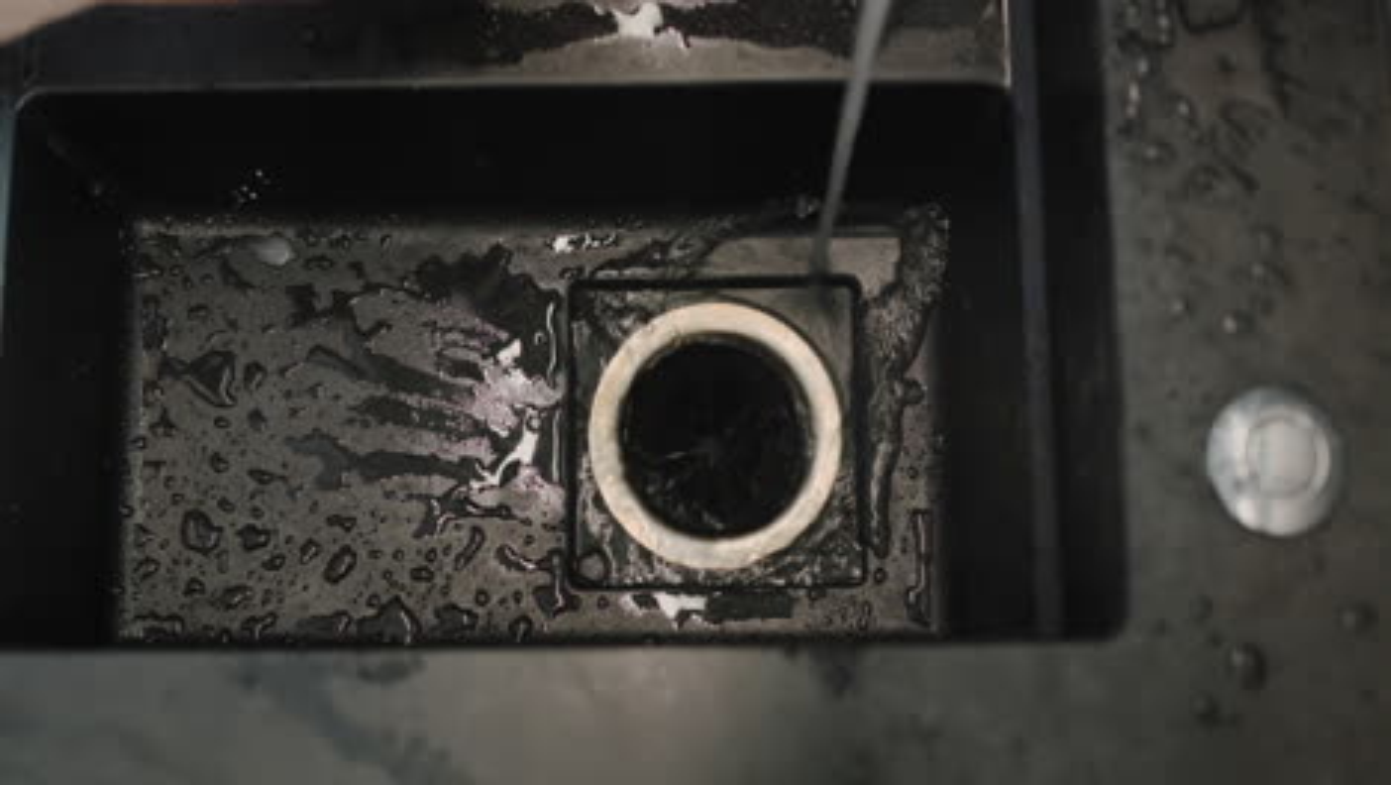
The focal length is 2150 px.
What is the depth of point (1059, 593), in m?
0.807
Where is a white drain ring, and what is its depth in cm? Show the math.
Position in the image: (815, 417)
Opposite edges: (705, 569), (729, 304)
Span in the image = sqrt((729 - 705)^2 + (569 - 304)^2) = 266 px
Physical span ≈ 11.3 cm
Distance = focal length * physical span / span in the image = 2150 * 11.3 / 266 = 91.3 cm
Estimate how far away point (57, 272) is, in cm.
85.1
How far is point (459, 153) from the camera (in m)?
0.880
